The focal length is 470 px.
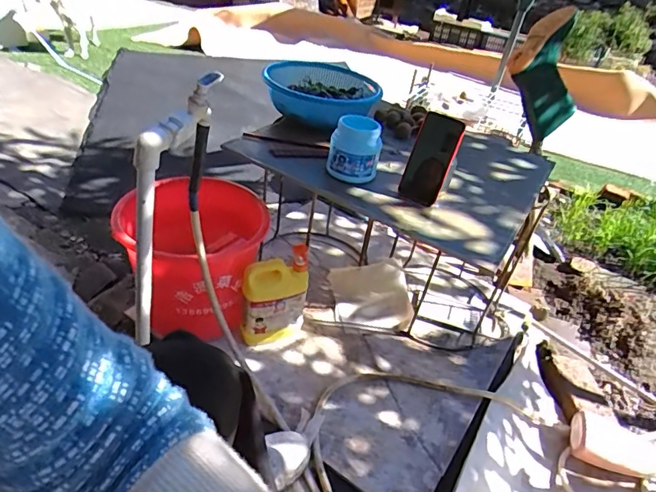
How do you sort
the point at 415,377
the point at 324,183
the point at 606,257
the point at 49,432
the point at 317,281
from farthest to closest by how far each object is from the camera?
the point at 606,257 > the point at 317,281 > the point at 415,377 > the point at 324,183 > the point at 49,432

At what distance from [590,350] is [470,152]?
0.715 m

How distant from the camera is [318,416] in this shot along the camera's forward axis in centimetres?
97.1

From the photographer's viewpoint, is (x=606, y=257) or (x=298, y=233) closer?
(x=298, y=233)

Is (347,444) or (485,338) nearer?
(347,444)

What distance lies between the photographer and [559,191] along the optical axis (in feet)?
6.594

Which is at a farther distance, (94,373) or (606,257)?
(606,257)

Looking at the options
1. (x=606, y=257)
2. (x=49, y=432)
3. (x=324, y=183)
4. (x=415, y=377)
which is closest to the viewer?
(x=49, y=432)

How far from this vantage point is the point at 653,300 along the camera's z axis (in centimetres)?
145.6

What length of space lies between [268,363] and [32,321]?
2.816ft

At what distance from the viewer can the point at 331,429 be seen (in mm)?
954

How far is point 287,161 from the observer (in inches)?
38.56

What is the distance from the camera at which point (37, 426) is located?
24.8cm

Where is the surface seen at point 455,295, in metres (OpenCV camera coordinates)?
(0.362, 0.140, 1.350)

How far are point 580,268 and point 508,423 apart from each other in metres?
0.727

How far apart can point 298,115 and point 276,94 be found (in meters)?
0.069

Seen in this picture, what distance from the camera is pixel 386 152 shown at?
1.092m

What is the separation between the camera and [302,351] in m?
1.115

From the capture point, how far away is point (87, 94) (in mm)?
2445

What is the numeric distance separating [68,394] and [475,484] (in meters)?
0.847

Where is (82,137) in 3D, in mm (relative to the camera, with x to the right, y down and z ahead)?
(-1084, -478, 2082)

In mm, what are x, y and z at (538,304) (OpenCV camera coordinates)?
(655, 182, 1476)

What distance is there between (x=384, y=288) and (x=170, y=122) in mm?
781
